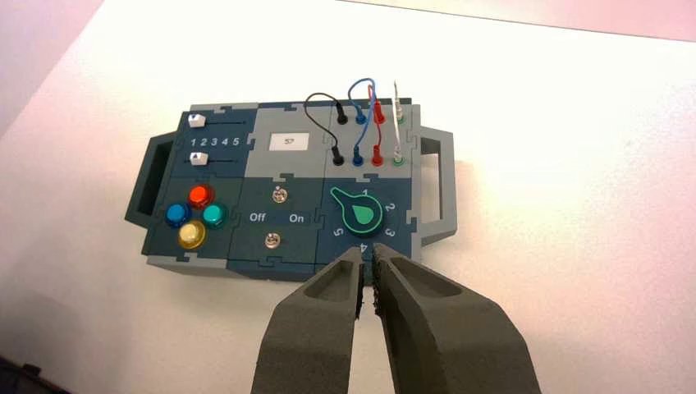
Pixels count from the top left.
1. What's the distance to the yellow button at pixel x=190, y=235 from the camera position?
Estimated at 39.5cm.
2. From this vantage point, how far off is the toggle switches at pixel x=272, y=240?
It's 38.4cm away.
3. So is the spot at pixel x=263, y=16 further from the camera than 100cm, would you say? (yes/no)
No.
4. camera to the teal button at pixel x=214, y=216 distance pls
Approximately 39.9cm.
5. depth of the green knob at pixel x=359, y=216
The depth is 35.9cm.
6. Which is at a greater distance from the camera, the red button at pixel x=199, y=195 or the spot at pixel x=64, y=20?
The spot at pixel x=64, y=20, I'd say.
